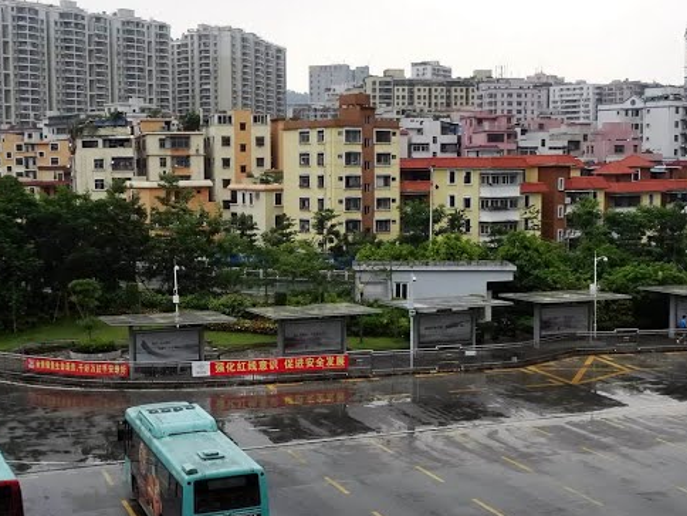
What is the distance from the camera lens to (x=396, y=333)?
4767 centimetres

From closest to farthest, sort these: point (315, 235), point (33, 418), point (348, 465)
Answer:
point (348, 465) → point (33, 418) → point (315, 235)

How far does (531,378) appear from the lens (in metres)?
39.4

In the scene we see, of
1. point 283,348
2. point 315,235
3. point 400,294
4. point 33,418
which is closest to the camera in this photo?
point 33,418

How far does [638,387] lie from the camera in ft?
124

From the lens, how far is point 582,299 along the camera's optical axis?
4480 cm

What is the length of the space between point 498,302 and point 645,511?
20994 millimetres

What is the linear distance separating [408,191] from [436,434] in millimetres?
49437

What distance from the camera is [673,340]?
4642cm

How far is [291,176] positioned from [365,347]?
1295 inches

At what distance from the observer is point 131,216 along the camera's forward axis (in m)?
54.8

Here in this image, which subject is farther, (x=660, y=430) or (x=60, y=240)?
(x=60, y=240)

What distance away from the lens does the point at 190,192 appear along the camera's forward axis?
68328mm

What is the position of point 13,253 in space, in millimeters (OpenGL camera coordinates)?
(-16243, 212, -48689)

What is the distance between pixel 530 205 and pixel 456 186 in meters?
6.32

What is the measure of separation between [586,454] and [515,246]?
80.9 ft

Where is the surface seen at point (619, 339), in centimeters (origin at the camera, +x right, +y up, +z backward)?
(1231, -363, -4604)

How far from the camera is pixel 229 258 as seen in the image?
60.0 meters

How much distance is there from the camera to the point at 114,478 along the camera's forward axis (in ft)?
85.1

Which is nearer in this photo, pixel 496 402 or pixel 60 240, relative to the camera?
pixel 496 402

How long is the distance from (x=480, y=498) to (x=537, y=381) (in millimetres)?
14944

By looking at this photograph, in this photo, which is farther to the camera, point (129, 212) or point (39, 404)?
point (129, 212)

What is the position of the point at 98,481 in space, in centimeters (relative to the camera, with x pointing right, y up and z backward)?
(-635, -578, -2571)
